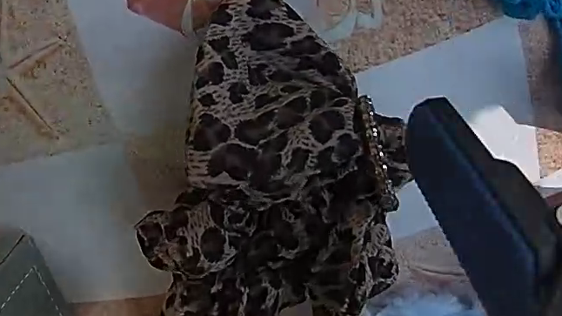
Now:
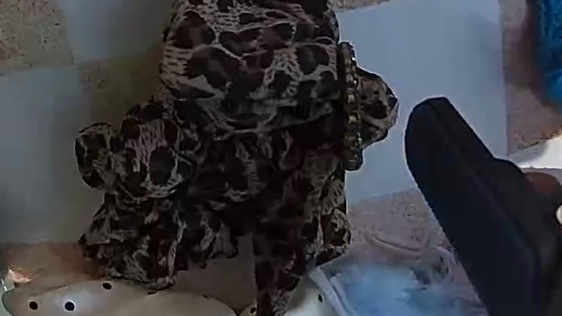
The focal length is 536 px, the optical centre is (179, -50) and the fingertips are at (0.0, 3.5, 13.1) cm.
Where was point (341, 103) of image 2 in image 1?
[366, 158]
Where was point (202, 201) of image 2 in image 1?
[261, 263]
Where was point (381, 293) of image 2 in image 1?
out of view
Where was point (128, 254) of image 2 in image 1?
out of view
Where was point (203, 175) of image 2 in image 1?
[257, 240]
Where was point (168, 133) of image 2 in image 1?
[215, 213]
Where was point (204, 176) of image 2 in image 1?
[258, 241]
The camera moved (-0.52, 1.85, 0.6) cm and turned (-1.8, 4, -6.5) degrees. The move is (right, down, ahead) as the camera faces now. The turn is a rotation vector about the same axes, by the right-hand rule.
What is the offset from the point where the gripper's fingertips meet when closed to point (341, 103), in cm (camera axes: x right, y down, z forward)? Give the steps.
In image 1: (366, 158)
Lens distortion: too large to triangulate
Depth ≈ 12.9 cm
Right of the camera ≈ 4.2 cm
Down from the camera ≈ 3.9 cm
Offset = (right, down, depth) - fingertips = (4.2, 3.9, 12.9) - (0.0, 3.5, 13.1) = (4.2, 0.4, -0.2) cm
Between the fingers? maybe
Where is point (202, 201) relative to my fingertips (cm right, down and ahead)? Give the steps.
In image 1: (261, 263)
Lens distortion: too large to triangulate
Depth ≈ 13.9 cm
Right of the camera ≈ 0.6 cm
Down from the camera ≈ 7.0 cm
Offset = (right, down, depth) - fingertips = (0.6, 7.0, 13.9) - (0.0, 3.5, 13.1) = (0.6, 3.5, 0.8) cm
Between the fingers? no
